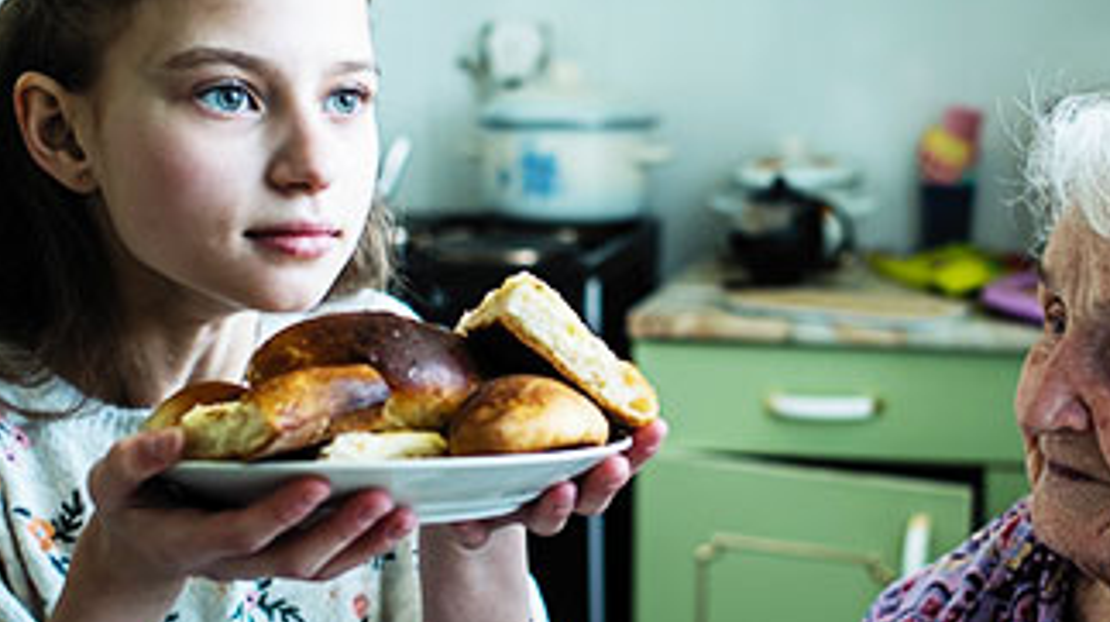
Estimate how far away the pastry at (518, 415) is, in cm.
80.2
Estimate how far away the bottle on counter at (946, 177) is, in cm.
291.0
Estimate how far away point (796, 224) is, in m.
2.643
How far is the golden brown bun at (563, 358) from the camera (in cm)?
88.9
